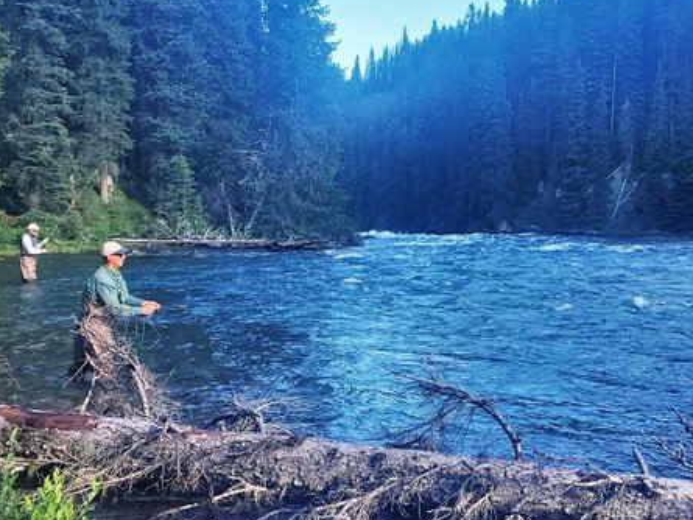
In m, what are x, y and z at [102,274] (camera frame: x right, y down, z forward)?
(-3.13, 0.20, 9.86)

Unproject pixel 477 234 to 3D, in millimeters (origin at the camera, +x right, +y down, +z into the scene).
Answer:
(11683, -2268, 66059)

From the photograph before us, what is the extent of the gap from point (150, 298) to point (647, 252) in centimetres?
2881

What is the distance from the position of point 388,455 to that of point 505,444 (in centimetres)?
244

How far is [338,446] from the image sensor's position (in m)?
7.10

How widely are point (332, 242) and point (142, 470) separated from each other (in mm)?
35711

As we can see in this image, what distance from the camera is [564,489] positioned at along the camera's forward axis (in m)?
6.13

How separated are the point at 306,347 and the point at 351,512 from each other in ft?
27.8

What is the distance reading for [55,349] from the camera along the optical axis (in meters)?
13.7

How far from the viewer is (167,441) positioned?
7.07m

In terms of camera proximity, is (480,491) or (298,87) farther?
(298,87)

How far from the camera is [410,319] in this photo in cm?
1785

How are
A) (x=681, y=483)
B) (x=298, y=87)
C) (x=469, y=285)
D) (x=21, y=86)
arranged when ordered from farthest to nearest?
(x=298, y=87) > (x=21, y=86) > (x=469, y=285) > (x=681, y=483)

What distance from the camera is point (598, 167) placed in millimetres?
72527

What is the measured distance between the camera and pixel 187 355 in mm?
13660

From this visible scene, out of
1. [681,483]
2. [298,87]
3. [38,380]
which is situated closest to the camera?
[681,483]

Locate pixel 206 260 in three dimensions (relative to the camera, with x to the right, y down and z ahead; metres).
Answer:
(-5.97, 0.05, 32.58)

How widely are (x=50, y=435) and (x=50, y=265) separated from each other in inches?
908

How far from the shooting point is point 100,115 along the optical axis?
40676 mm

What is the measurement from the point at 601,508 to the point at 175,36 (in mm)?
45492

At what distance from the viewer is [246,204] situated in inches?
1820

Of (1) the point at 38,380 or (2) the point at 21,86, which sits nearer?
(1) the point at 38,380
